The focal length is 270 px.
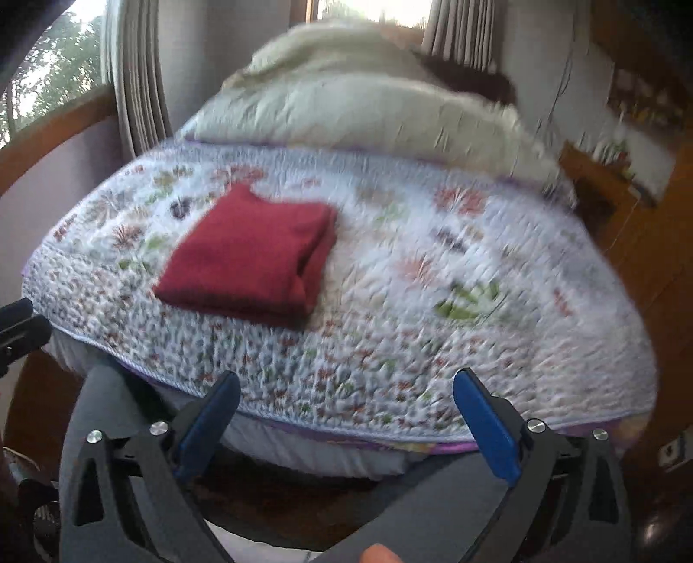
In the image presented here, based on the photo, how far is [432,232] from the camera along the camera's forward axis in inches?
20.22

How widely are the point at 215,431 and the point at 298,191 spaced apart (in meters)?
0.603

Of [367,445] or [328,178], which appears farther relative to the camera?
[328,178]

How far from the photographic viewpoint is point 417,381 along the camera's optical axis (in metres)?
0.312

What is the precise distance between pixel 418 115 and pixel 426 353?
0.755 meters

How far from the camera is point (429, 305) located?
37.2 cm

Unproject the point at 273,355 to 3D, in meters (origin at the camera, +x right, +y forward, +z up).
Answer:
(-0.090, 0.316, -0.074)

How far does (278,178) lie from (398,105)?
457 mm

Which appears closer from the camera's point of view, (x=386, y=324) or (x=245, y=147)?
(x=386, y=324)

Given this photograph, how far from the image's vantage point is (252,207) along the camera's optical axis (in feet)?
1.414

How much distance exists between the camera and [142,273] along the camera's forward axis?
0.360m

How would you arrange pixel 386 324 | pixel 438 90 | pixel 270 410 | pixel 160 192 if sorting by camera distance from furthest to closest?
pixel 438 90
pixel 160 192
pixel 386 324
pixel 270 410

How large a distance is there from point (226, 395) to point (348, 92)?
928mm

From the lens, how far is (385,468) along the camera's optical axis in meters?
0.316

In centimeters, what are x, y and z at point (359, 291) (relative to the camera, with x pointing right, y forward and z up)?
(2.0, 38.5, 0.6)

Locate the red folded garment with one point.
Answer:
(251,256)

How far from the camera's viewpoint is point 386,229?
510 mm

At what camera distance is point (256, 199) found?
461mm
